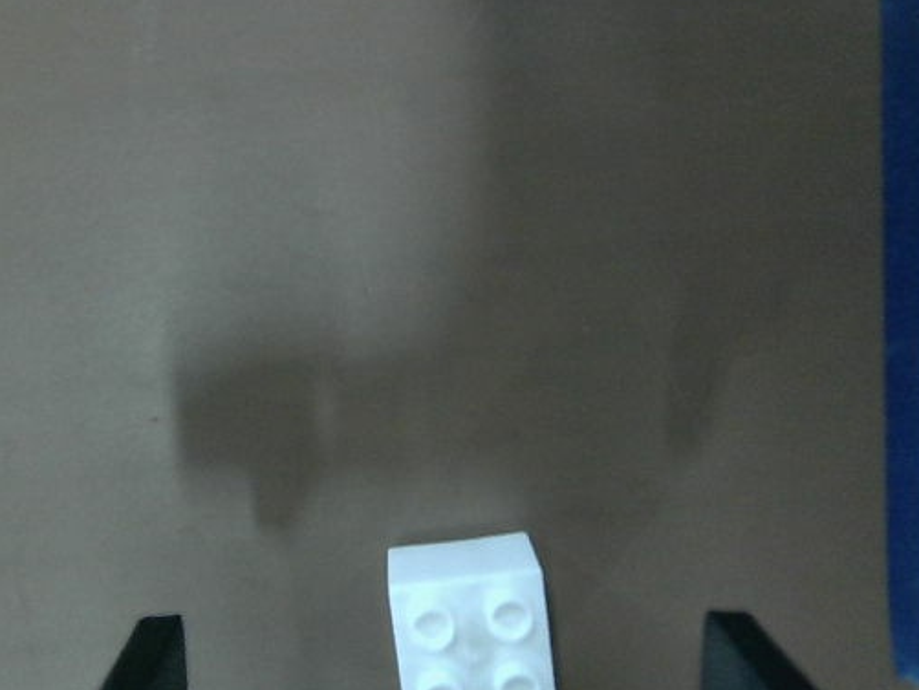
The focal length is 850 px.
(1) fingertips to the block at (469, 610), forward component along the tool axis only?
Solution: Roughly 1.1 centimeters.
